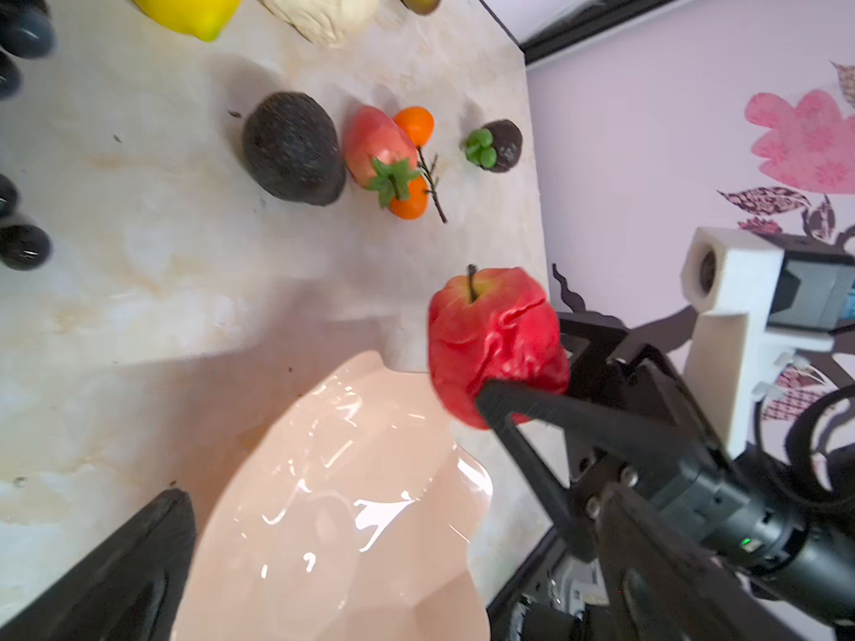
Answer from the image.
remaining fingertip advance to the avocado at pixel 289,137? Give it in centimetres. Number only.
18.3
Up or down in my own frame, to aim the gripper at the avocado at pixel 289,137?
up
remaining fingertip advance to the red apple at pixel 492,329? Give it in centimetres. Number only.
10.0
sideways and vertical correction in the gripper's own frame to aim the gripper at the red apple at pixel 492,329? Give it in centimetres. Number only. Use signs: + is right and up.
[4.8, -2.1]
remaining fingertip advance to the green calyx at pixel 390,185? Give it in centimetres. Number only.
26.6
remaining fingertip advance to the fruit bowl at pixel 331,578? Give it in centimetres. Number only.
10.5
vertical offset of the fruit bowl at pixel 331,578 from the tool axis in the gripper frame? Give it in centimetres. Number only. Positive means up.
-20.8
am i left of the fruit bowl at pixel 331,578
No
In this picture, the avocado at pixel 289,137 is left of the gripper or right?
left
